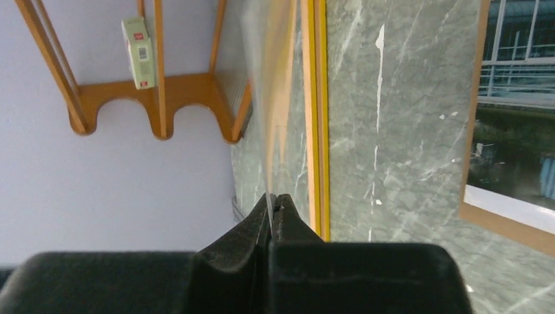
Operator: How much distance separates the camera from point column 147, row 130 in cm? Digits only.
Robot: 70.6
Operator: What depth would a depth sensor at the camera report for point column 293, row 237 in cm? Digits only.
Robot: 8.7
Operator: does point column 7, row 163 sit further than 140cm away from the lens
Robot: No.
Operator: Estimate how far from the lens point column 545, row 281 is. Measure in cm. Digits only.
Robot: 19.4
